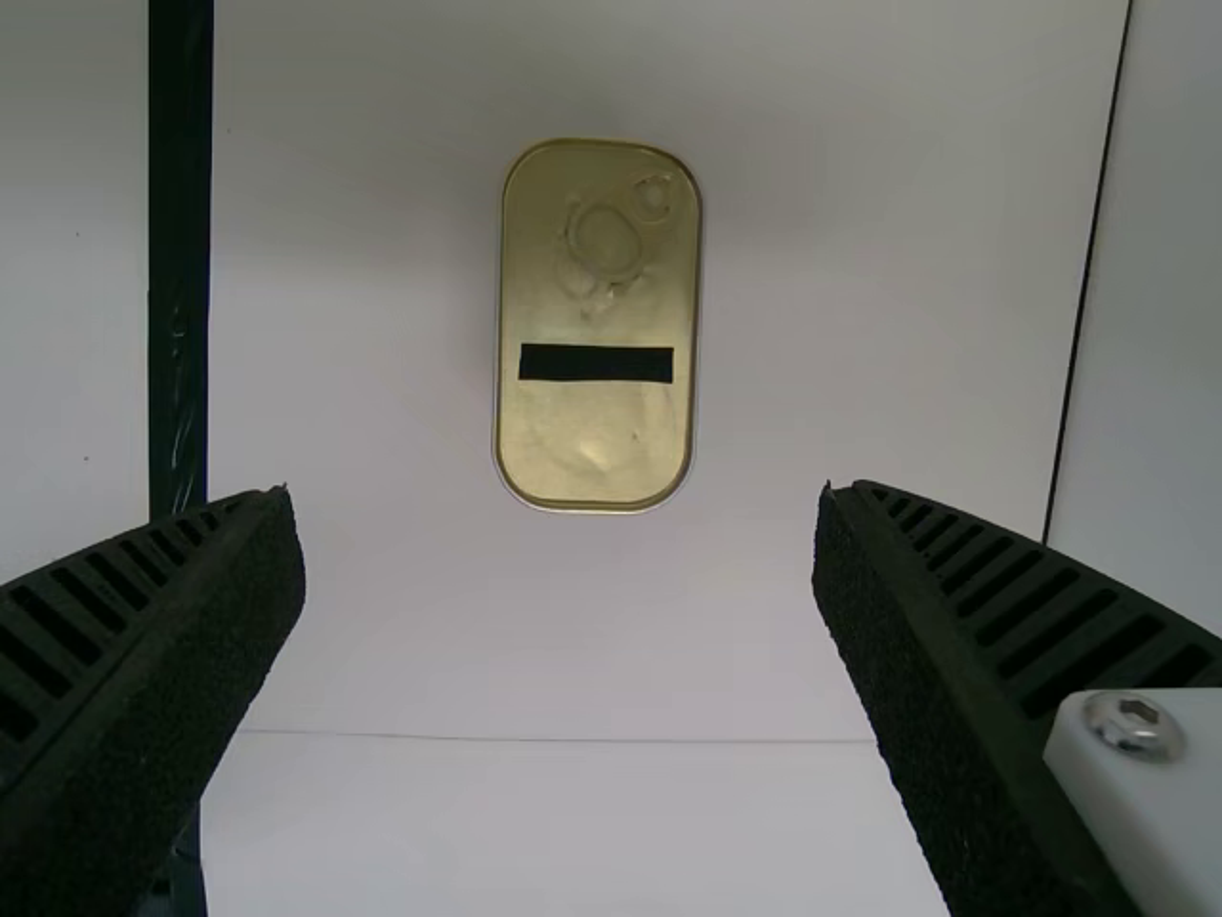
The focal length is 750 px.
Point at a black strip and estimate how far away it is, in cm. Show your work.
Position in the image: (545, 362)
Endpoints: (520, 362), (672, 364)
Apparent span = √((672 - 520)² + (364 - 362)²) = 152 px
Real span ≈ 4.2 cm
Distance from the camera = focal length × real span / apparent span = 750 × 4.2 / 152 = 20.7 cm
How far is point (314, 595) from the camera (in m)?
0.252
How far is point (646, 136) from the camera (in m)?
0.244
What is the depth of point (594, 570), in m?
0.262
